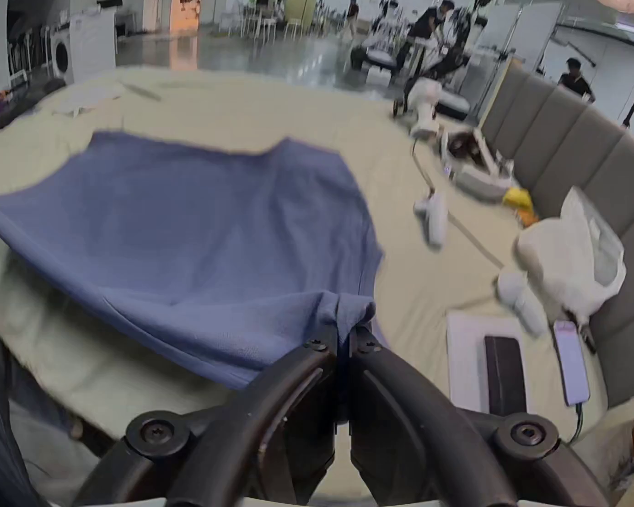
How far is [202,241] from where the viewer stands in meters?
0.346

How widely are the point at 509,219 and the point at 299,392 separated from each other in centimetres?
64.2

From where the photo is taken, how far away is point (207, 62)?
8.483 feet

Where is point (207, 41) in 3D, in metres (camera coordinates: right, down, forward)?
(-2.183, -3.764, 3.450)

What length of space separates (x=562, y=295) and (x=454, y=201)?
1.005 ft

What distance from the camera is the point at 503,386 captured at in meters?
0.256

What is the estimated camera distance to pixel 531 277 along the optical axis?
388 millimetres

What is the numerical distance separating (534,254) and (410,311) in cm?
30.8

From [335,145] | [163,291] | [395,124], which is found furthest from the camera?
[395,124]

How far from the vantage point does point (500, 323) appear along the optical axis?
0.327 metres

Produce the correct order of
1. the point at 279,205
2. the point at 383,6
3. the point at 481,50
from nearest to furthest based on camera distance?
the point at 279,205 → the point at 481,50 → the point at 383,6

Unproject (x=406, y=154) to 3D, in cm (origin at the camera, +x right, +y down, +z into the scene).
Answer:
(23.0, -25.3, 60.6)

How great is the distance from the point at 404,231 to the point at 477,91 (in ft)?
11.831

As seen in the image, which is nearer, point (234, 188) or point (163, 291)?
point (163, 291)

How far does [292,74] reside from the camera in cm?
250.3

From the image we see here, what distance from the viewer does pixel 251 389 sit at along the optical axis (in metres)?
0.072

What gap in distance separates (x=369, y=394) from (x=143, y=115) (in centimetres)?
78.2

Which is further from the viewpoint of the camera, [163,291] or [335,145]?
[335,145]

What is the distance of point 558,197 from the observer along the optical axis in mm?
447

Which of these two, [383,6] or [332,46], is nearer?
[383,6]

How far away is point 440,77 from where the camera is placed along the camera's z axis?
1931 mm

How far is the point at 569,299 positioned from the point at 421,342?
0.332 m

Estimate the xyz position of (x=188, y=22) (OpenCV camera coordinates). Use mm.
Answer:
(-3512, -5555, 4235)
